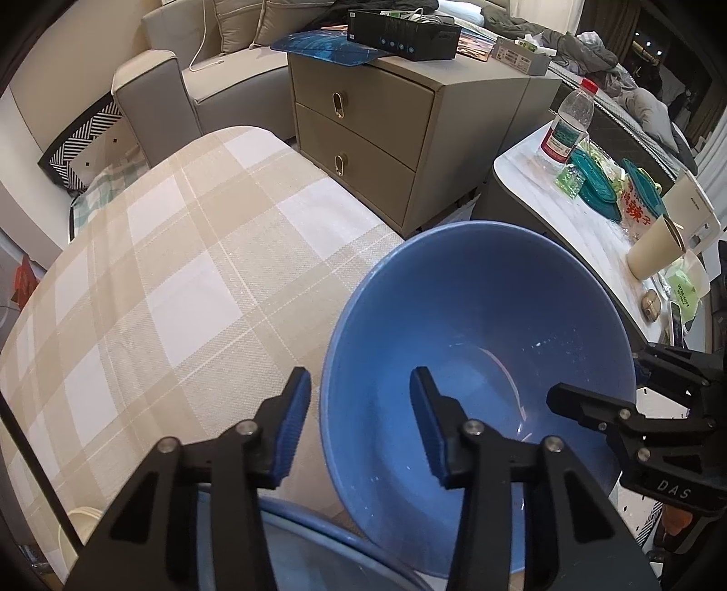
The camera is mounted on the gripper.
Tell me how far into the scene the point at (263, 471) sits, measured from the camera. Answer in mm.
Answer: around 63 mm
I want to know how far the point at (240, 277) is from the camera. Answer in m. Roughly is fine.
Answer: around 0.20 m
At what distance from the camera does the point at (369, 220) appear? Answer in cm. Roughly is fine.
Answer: around 23 cm
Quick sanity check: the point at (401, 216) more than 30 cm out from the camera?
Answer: yes
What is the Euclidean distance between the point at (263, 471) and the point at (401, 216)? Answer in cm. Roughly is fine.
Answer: around 58 cm
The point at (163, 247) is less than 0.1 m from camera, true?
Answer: no
